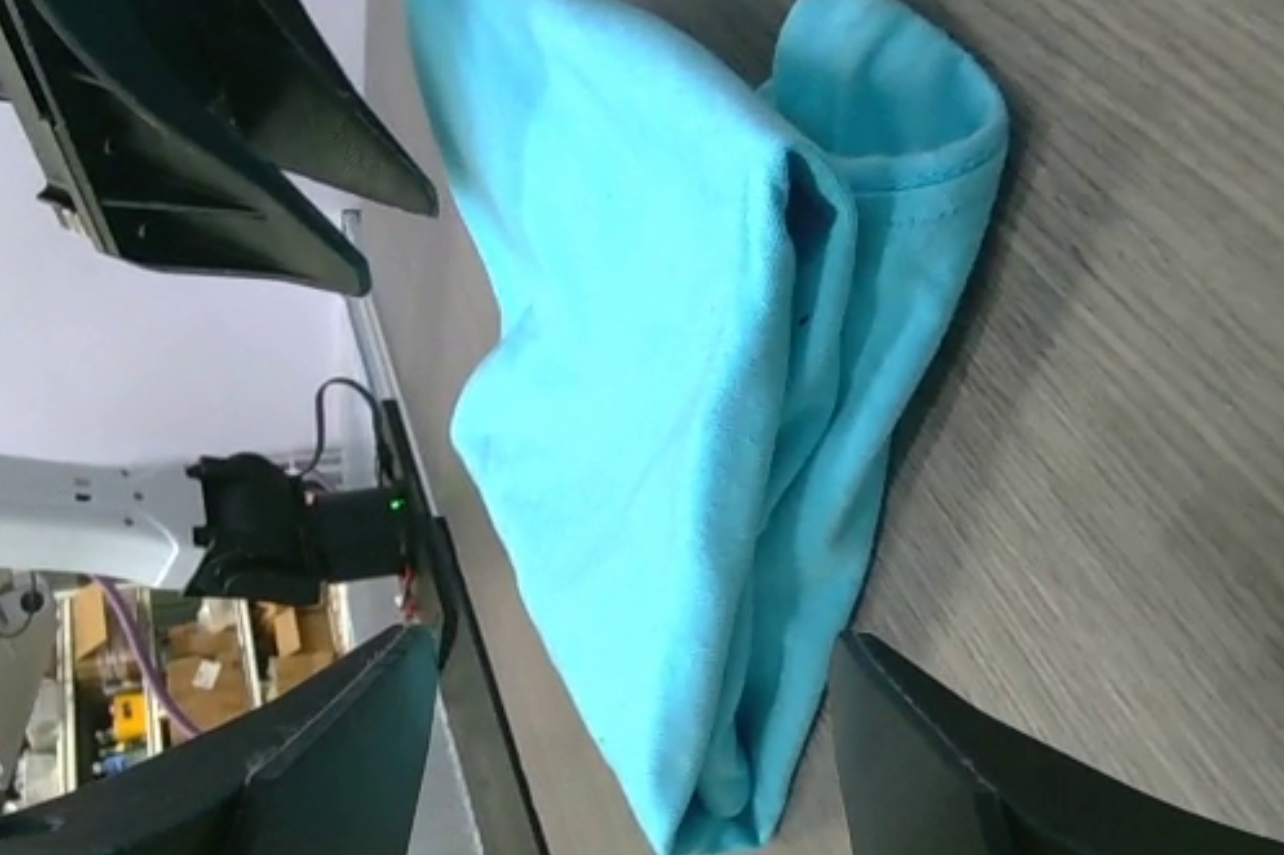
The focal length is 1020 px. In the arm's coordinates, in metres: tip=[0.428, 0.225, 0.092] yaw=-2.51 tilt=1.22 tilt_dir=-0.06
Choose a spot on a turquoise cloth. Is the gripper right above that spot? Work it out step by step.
Turquoise cloth: pixel (727, 264)
Going straight down, the gripper lands at: (1026, 583)
Offset right in the image ≈ -0.039 m
Offset up in the image ≈ 0.056 m
Image right, in the arm's axes = (cos(yaw), sin(yaw)) = (cos(-2.51), sin(-2.51)) = (-0.807, -0.590)
Image up, in the arm's axes = (-sin(yaw), cos(yaw)) = (0.590, -0.807)
Move = offset right · image right + offset up · image up = -0.039 · (-0.807, -0.590) + 0.056 · (0.590, -0.807) = (0.065, -0.022) m
Target = tip + move = (0.428, 0.225) + (0.065, -0.022) = (0.493, 0.203) m
Length of the move = √(0.065² + (-0.022)²) = 0.069 m
Lined up (within 0.02 m)? 0.069 ≥ 0.02, so no
